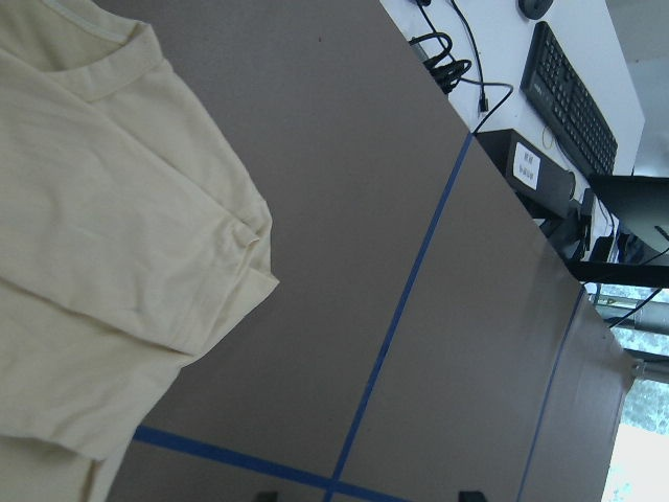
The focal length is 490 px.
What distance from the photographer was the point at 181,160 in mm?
314

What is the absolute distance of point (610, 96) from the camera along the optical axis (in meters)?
1.121

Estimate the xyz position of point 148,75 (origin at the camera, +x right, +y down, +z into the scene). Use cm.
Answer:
(-11.2, -10.7, 29.3)

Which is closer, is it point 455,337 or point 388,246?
point 388,246

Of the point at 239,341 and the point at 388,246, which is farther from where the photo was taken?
the point at 388,246

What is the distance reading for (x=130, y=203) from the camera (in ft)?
0.944

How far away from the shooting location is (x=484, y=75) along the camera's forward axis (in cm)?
74.4

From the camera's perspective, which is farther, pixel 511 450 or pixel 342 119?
pixel 511 450

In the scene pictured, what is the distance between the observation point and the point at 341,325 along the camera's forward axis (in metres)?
0.430

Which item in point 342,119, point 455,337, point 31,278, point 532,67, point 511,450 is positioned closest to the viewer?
point 31,278

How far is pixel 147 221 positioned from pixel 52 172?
0.057 m

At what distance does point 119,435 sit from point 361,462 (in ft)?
0.843

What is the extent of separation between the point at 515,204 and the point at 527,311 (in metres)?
0.155

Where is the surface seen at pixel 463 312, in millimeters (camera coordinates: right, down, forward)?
(150, 68, 568)

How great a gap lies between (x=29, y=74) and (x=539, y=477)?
817 millimetres

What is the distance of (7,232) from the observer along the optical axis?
24.7 cm

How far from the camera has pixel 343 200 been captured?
1.382 ft

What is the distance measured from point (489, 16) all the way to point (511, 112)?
6.11 inches

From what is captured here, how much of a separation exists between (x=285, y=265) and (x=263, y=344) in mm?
64

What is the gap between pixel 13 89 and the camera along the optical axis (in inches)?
9.73

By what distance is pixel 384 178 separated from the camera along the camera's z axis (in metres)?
0.455

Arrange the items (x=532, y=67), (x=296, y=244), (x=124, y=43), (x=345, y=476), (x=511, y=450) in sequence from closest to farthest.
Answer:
(x=124, y=43) < (x=296, y=244) < (x=345, y=476) < (x=511, y=450) < (x=532, y=67)

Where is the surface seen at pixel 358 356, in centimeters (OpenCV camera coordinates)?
(2.1, 9.4, 44.8)
